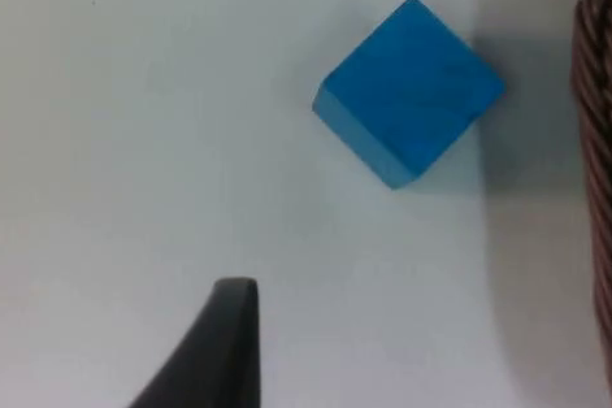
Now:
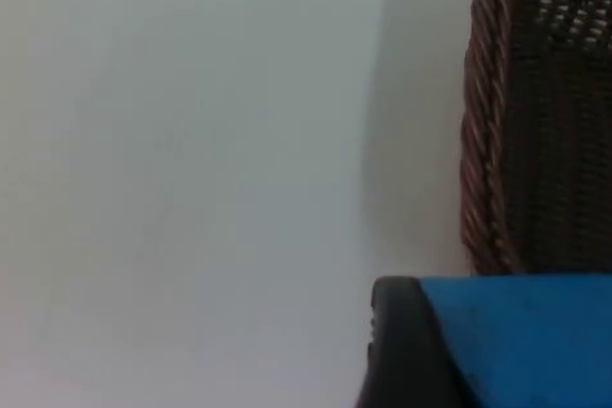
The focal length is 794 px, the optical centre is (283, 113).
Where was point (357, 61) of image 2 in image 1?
out of view
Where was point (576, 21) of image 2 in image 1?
out of view
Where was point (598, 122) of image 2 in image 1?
out of view
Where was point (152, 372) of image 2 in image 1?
[263, 86]
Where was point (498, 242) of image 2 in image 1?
out of view
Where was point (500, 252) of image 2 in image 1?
out of view
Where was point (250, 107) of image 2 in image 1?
out of view
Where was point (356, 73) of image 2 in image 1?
out of view
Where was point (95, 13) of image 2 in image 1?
out of view
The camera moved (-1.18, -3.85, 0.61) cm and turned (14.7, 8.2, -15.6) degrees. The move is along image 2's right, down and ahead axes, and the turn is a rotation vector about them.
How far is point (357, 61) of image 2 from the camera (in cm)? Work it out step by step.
In image 1: out of view, so can't triangulate
Depth ≈ 39.9 cm
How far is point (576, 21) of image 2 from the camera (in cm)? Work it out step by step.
In image 1: out of view, so can't triangulate
Depth ≈ 40.1 cm
